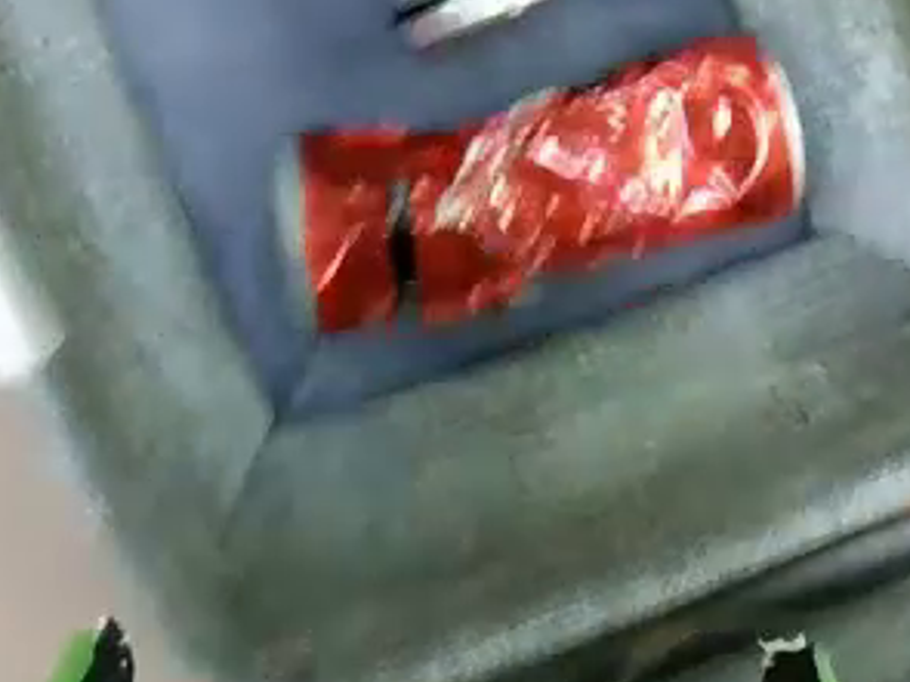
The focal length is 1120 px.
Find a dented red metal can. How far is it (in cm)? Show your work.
Pixel: (547, 183)
Edges: (302, 249), (794, 128)
Apparent span = √((794 − 302)² + (249 − 128)²) = 507 px
Physical span ≈ 12.2 cm
Depth = focal length × physical span / apparent span = 1120 × 12.2 / 507 = 27.0 cm
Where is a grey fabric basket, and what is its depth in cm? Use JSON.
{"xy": [670, 452], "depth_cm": 27.7}
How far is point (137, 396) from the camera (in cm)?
27.6
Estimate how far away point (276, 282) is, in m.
0.297
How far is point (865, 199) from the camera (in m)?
0.281
